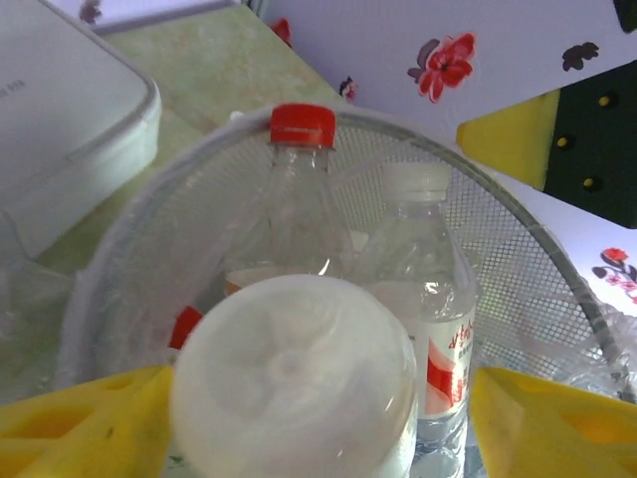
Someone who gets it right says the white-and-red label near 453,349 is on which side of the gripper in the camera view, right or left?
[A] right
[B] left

A

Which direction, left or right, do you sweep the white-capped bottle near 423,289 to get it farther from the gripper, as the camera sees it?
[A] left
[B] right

B

